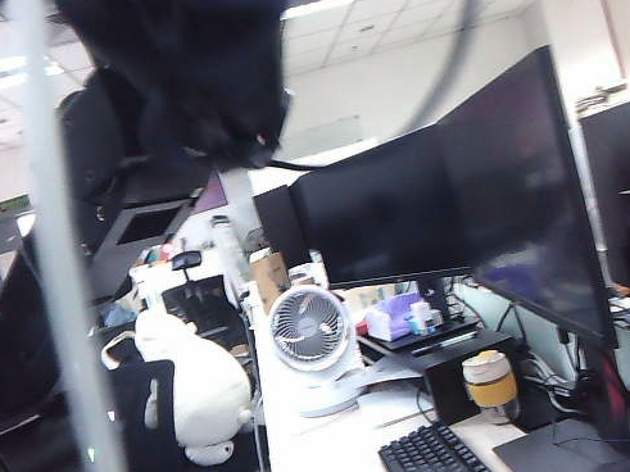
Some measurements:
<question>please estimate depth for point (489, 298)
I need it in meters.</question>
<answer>1.302 m.</answer>
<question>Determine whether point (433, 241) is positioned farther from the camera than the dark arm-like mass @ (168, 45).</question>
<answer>Yes.</answer>
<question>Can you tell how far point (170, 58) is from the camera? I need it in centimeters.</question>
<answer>15.7 cm.</answer>
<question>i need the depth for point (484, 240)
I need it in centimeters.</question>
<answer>105.4 cm.</answer>
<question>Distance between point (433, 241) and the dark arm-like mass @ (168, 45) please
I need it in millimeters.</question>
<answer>1165 mm.</answer>
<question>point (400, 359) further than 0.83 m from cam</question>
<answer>Yes.</answer>
